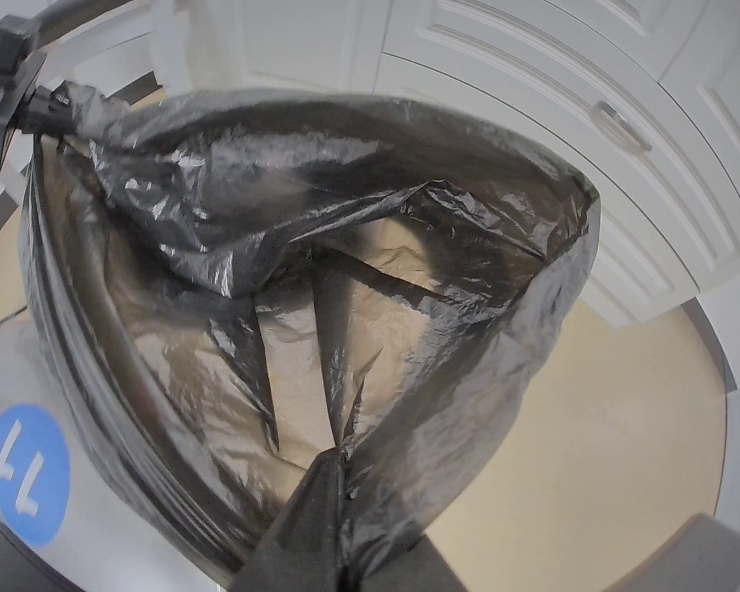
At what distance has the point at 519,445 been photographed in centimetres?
37.2

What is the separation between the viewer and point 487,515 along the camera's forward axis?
312mm

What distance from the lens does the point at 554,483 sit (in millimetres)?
352

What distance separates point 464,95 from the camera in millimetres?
365

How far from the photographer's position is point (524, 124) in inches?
13.97

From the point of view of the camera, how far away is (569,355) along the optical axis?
0.48m

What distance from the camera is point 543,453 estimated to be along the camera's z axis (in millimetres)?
373

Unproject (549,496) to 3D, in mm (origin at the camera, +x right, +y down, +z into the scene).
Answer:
(347, 356, 341)

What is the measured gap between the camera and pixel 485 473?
342 millimetres

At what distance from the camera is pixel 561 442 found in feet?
1.28
